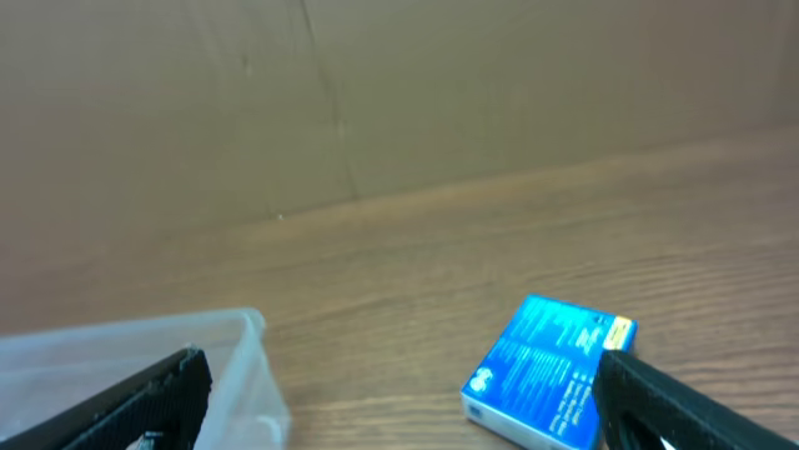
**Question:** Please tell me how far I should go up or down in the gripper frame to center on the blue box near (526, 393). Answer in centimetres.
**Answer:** 13.5 cm down

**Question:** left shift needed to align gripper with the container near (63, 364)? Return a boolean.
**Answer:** true

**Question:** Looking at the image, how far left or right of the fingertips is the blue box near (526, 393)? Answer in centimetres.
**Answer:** 8.3 cm to the right

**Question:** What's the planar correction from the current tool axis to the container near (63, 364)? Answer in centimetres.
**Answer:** 27.3 cm to the left; 17.0 cm down

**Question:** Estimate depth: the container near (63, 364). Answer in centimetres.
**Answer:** roughly 32.8 cm

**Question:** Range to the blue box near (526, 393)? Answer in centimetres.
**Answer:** roughly 25.8 cm

